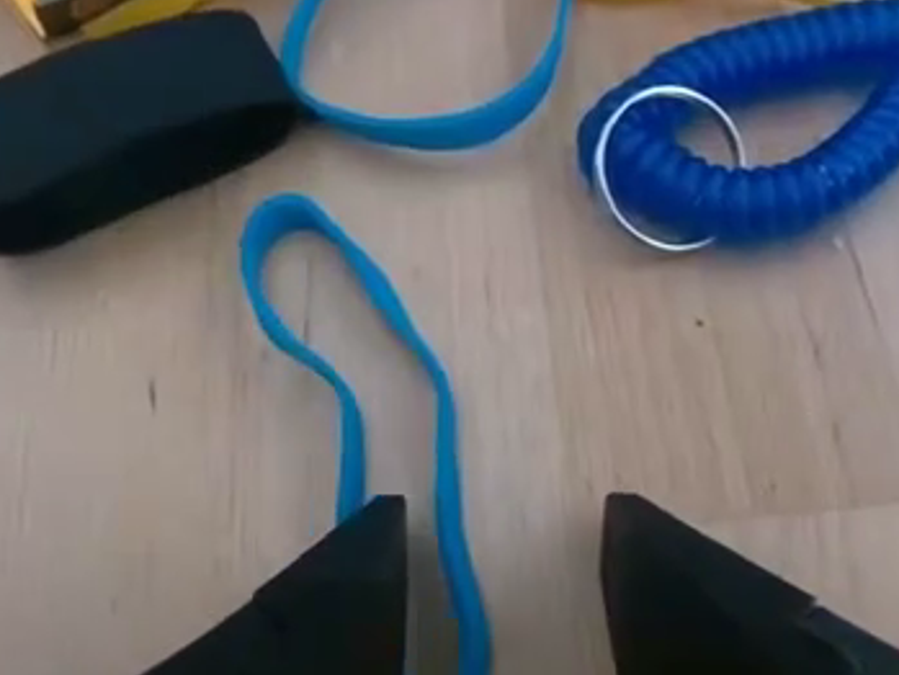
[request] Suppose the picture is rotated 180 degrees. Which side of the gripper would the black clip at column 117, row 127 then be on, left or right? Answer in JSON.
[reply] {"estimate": "right"}
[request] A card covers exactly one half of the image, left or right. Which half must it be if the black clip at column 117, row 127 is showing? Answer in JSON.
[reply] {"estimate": "right"}
